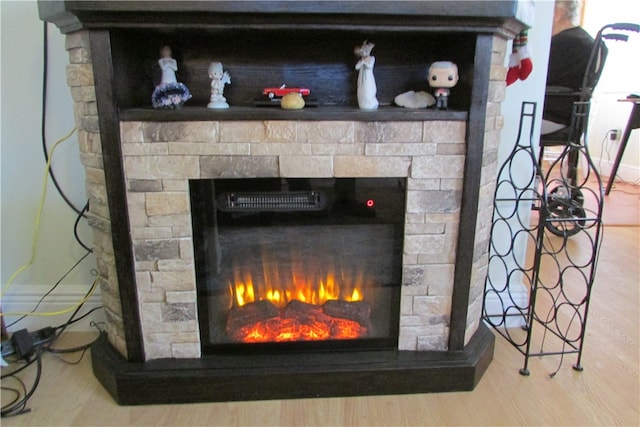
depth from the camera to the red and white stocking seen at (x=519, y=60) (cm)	192
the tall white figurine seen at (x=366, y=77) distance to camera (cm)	180
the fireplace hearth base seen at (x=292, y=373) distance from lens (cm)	185
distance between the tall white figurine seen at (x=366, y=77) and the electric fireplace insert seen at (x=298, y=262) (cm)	56
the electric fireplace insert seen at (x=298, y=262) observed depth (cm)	189
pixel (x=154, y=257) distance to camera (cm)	180
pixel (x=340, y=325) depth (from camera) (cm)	195
